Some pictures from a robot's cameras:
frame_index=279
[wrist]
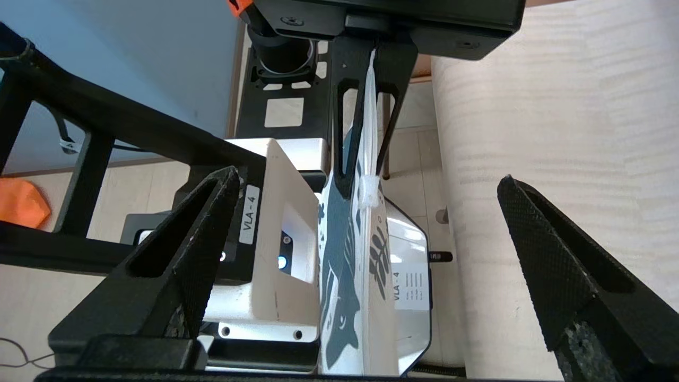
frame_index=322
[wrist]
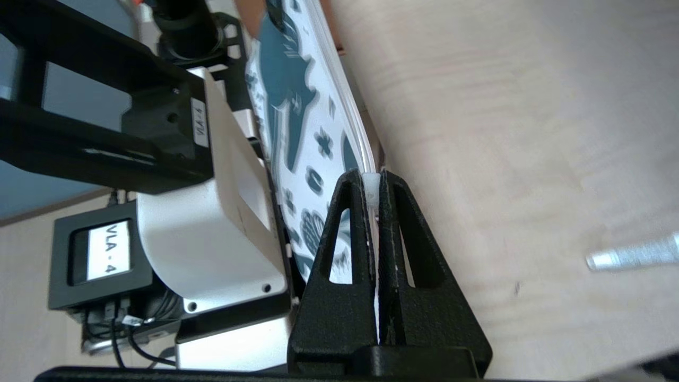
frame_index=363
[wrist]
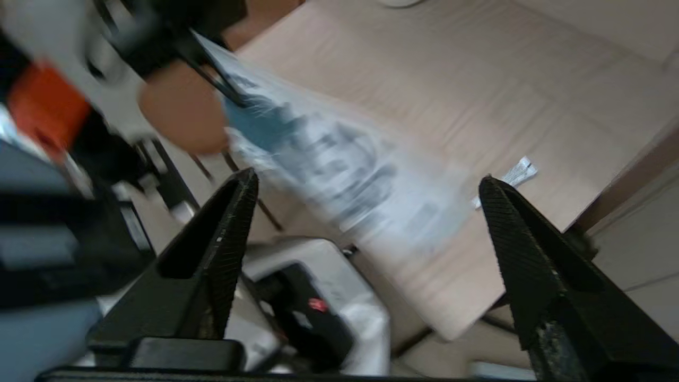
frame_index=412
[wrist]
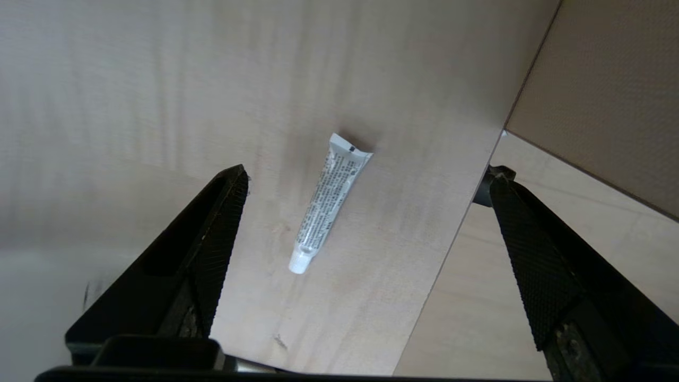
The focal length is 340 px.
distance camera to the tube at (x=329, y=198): 15.1cm.
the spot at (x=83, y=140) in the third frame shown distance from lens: 55.3cm.
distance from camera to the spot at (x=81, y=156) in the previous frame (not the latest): 57.7cm.
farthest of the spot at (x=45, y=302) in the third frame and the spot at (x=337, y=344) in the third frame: The spot at (x=337, y=344) in the third frame.
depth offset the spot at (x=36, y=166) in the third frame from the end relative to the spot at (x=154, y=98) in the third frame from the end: -6.9cm.
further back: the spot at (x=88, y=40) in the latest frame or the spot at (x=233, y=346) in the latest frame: The spot at (x=233, y=346) in the latest frame.
